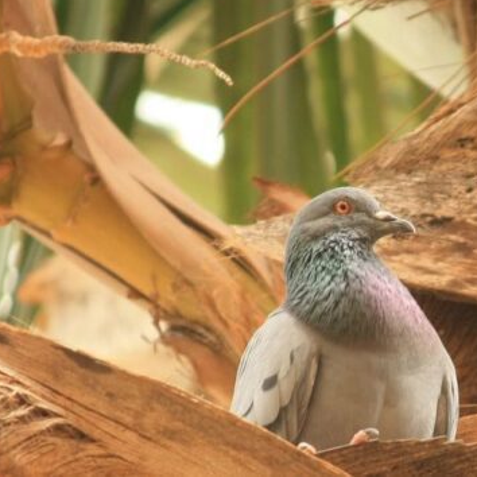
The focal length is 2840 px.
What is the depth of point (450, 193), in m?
1.597
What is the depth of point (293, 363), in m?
1.475
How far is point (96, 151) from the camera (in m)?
1.656
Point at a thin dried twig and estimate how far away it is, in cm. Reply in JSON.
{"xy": [76, 46], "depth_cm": 137.2}
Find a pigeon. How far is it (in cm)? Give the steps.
Location: (345, 340)
Opposite edges: (332, 190), (356, 441)
Size in the image = sqrt((356 - 332)^2 + (441 - 190)^2) = 252 px
True size ≈ 13.2 cm
Distance = focal length * true size / size in the image = 2840 * 13.2 / 252 = 148.8 cm
